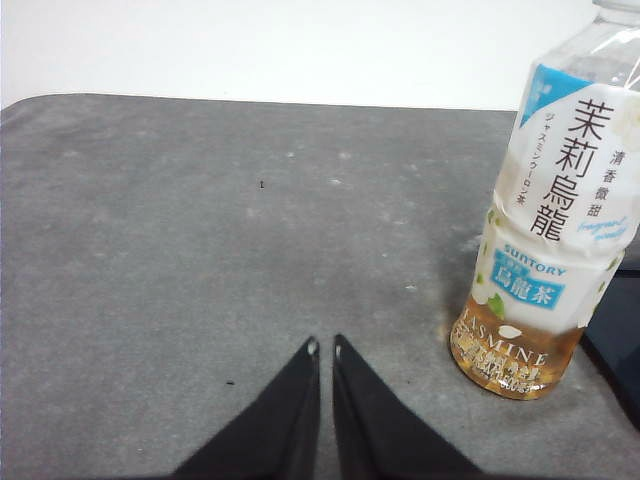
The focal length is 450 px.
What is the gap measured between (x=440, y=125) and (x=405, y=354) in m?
0.44

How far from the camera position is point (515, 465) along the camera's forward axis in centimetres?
22.4

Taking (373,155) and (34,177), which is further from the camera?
(373,155)

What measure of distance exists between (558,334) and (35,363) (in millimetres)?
285

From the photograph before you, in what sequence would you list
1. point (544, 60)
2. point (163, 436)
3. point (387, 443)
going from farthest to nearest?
point (163, 436) → point (544, 60) → point (387, 443)

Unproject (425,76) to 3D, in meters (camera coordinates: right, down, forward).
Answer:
(0.148, -0.248, 0.687)

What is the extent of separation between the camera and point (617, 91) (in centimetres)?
16.9

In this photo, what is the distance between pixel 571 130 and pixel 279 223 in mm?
263

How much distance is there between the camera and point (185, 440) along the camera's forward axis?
0.744 ft

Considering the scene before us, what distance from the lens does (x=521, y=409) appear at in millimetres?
251

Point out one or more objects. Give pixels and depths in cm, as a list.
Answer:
- jasmine tea bottle (555, 215): 19.8 cm

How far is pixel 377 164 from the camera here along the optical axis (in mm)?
521

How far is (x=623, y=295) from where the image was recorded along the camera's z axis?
0.33 m

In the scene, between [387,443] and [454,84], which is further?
[454,84]

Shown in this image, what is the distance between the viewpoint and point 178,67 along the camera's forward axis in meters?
0.66

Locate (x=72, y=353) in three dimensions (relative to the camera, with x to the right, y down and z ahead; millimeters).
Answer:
(-150, 67, 269)

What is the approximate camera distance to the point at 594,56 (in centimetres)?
17.6

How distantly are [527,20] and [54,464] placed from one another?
731mm
